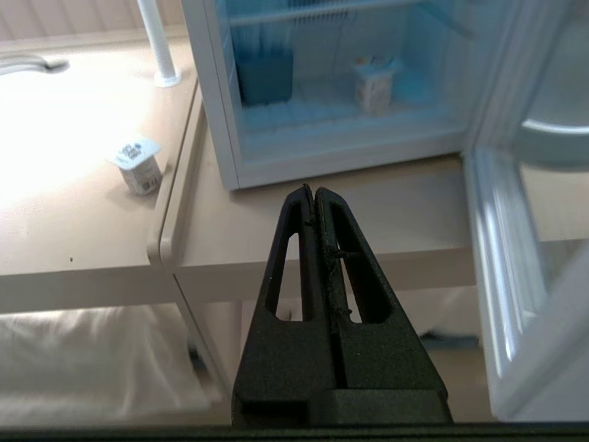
Looking at this photo, is point (164, 236) or point (331, 175) farther from where the picture was taken? Answer: point (331, 175)
i need the depth for point (204, 239)
(Unit: centimeters) A rough figure will do. Just the number. Answer: 51
How far away does point (212, 77) sit from the point where this was shot? (Unit: centimeters) A rough figure will do. Just the number. Answer: 43
between point (497, 393) and point (86, 412) which is further from camera Answer: point (86, 412)
What is the depth value of point (537, 59)? (Unit: centimeters) A rough figure will do. Just the number. Answer: 43
